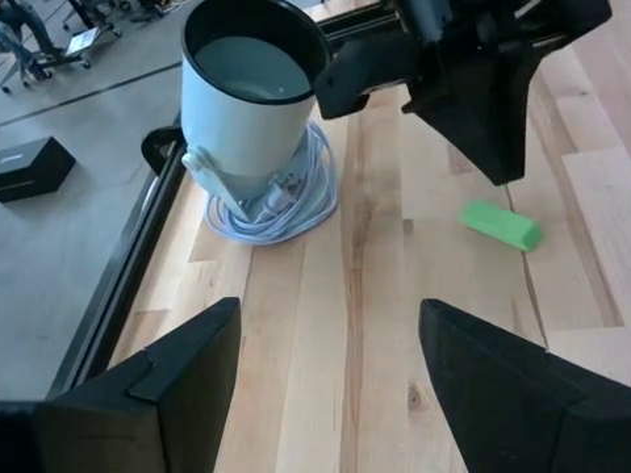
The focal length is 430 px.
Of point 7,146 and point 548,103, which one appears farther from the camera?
point 7,146

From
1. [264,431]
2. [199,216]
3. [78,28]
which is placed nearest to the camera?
[264,431]

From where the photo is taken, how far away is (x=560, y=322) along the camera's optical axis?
283 mm

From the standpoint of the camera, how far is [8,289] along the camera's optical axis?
2.065m

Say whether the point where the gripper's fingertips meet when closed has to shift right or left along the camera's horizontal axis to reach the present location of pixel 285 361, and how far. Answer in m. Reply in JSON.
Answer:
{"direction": "left", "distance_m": 0.027}

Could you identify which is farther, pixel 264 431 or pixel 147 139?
pixel 147 139

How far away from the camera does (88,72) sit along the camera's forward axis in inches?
139.97

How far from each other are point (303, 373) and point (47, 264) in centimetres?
223.4

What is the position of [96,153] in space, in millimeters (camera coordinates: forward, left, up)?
(2654, 1409, 537)

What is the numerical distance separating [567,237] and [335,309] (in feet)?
0.586

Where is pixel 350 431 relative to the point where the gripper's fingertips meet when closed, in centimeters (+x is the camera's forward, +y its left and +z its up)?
(17.3, -1.9, -11.0)

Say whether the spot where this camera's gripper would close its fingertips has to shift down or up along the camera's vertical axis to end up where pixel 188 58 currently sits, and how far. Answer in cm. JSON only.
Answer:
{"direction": "up", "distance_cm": 14.5}

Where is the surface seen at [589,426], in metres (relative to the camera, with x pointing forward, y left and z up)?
(0.055, -0.034, -0.024)

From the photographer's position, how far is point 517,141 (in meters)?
0.272

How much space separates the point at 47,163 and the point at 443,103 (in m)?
2.812

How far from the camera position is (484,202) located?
1.146ft

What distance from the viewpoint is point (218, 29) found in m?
0.337

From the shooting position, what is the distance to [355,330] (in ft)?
1.077

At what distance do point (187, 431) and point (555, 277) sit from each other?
0.983ft

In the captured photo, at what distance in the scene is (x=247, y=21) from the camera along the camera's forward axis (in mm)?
344

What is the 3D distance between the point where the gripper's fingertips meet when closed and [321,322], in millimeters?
238

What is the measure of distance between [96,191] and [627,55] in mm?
2501

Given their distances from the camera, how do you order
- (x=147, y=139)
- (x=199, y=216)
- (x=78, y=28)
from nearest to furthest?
1. (x=199, y=216)
2. (x=147, y=139)
3. (x=78, y=28)

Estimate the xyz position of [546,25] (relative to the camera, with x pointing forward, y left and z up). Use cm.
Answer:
(28.3, -14.9, 13.6)

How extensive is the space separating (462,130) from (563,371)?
22.7cm

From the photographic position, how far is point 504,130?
273 millimetres

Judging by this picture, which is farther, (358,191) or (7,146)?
(7,146)
